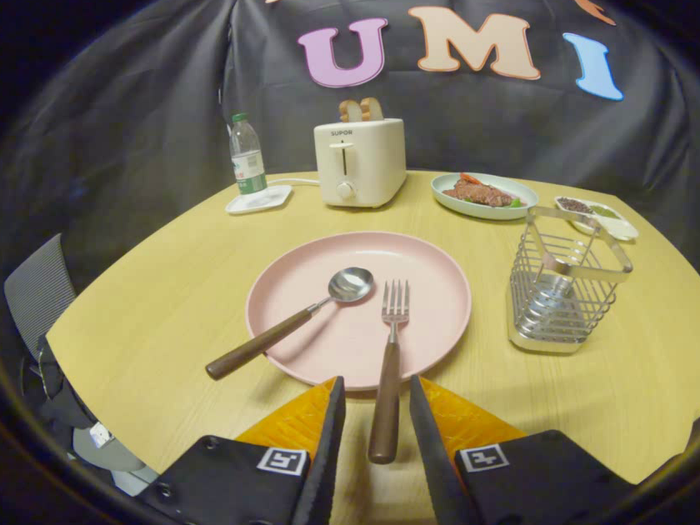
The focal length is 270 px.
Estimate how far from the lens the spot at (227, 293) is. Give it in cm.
30.6
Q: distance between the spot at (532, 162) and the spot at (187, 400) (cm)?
91.2
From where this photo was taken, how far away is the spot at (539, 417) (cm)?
12.8
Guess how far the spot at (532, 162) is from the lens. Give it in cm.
60.0
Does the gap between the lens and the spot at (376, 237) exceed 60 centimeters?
no
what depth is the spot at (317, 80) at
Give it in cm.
66.1
